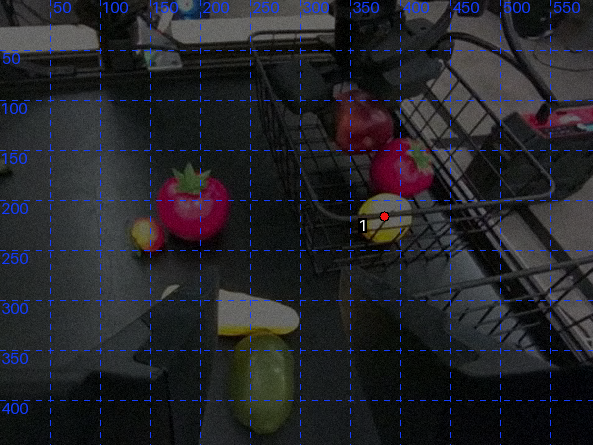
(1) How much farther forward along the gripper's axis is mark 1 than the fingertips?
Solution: 0.222 m.
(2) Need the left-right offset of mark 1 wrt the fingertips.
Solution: Right by 0.101 m.
